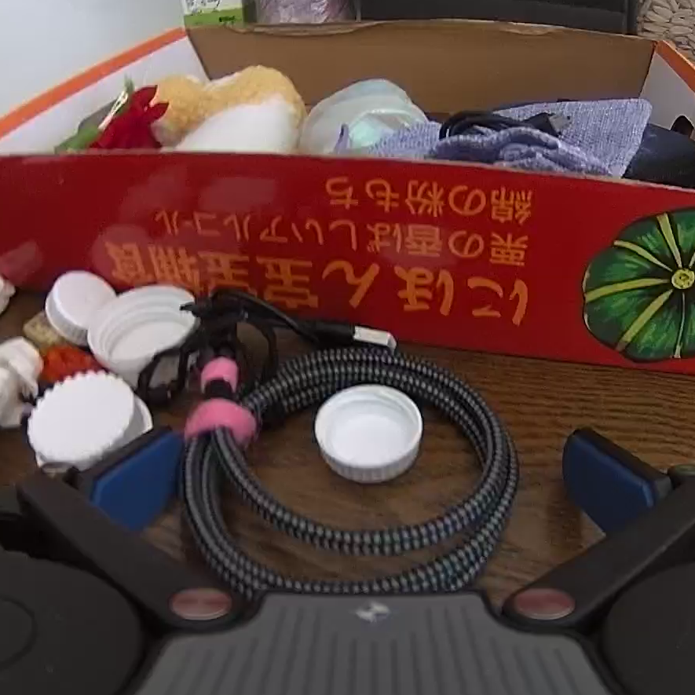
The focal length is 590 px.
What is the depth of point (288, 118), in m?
0.271
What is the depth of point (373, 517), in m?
0.149
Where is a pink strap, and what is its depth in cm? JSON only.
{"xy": [219, 411], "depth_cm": 14.5}
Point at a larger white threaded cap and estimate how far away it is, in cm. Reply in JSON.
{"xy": [140, 334], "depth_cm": 18.8}
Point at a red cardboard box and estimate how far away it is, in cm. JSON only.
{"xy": [374, 269], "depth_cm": 18.3}
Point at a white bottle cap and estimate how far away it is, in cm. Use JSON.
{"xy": [368, 432], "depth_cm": 16.1}
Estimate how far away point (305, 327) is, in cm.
19.1
